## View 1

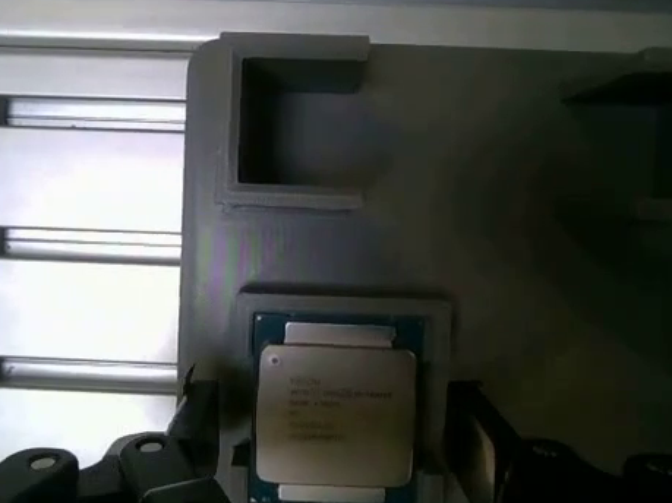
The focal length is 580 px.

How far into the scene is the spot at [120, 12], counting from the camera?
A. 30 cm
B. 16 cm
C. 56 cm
B. 16 cm
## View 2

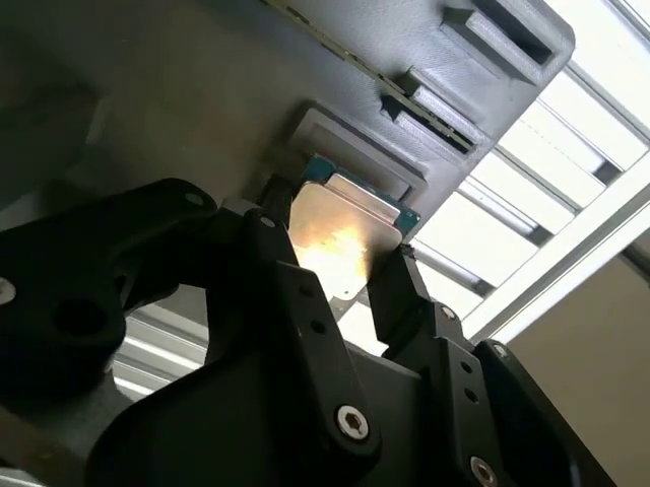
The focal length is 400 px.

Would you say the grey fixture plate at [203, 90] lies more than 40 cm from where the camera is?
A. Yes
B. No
B. No
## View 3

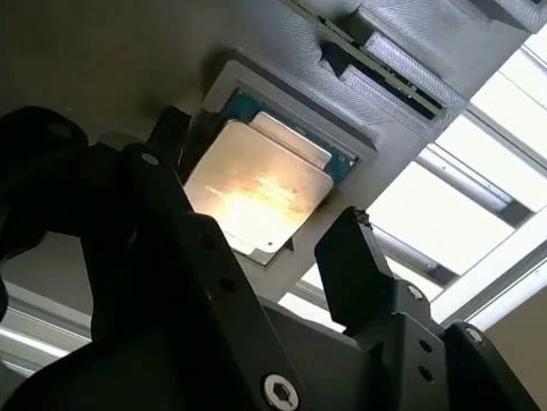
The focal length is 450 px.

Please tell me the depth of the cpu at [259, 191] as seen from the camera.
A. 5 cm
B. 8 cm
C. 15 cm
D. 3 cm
C. 15 cm
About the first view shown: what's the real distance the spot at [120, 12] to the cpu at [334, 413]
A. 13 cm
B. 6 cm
A. 13 cm
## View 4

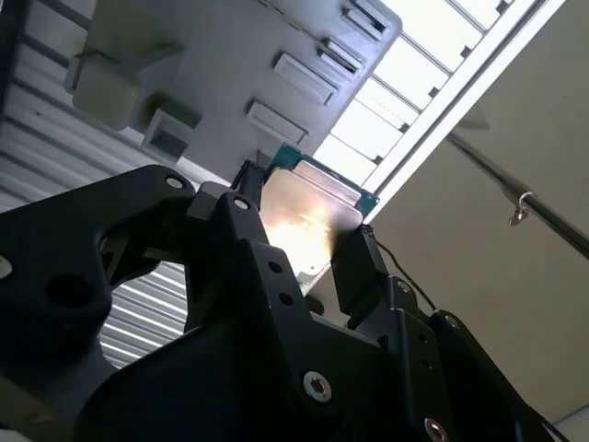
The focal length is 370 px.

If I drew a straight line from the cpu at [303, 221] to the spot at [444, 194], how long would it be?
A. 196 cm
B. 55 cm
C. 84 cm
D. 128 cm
D. 128 cm
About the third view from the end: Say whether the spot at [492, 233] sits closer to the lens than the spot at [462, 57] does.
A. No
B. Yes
A. No
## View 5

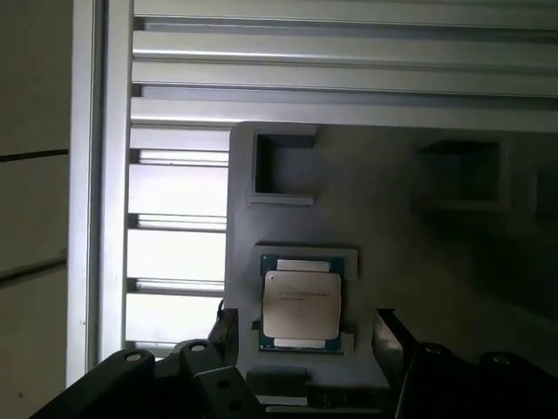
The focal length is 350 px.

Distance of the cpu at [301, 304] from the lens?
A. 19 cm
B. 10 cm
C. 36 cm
A. 19 cm
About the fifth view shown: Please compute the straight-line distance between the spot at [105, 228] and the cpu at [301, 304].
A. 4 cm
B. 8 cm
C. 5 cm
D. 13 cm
D. 13 cm
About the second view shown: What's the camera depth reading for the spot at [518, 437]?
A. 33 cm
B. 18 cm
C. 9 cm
C. 9 cm
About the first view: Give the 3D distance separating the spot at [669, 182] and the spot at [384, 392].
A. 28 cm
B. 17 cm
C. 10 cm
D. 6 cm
C. 10 cm
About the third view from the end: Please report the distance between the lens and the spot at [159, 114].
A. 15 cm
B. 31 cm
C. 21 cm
A. 15 cm
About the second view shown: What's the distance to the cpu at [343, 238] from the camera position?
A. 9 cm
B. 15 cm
B. 15 cm
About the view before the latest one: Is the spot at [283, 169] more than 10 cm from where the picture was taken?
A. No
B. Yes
B. Yes
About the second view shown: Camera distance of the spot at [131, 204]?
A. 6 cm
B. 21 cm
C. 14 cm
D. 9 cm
D. 9 cm
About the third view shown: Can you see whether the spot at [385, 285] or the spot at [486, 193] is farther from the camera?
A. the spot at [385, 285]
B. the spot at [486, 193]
B. the spot at [486, 193]
